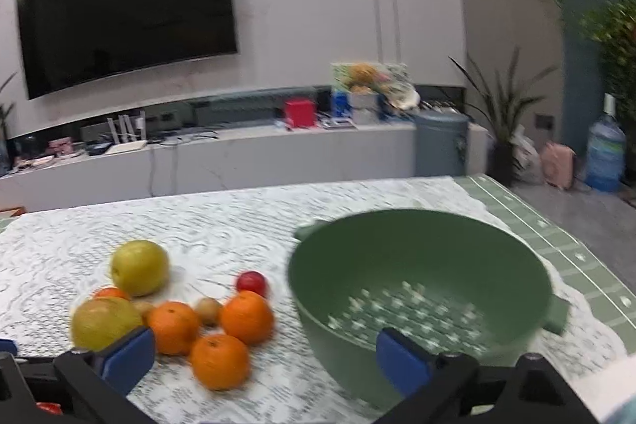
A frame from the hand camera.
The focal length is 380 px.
Left/right direction to push the orange located at (218, 357) to the grey bin located at (442, 132): right.
If the robot picked up the orange located at (218, 357), it would carry it to the green bowl located at (475, 265) by moving it to the right in the frame.
Pushing the green bowl located at (475, 265) to the grey bin located at (442, 132) moves it, in depth from the camera, farther
Toward the green bowl located at (475, 265), the grey bin located at (442, 132) must move in the image in this vertical direction: down.
the depth move for the grey bin located at (442, 132) to reach the orange located at (218, 357), relative to the camera, is closer
Looking at the image, the green bowl located at (475, 265) is positioned relative to the orange located at (218, 357) in this vertical direction: up.
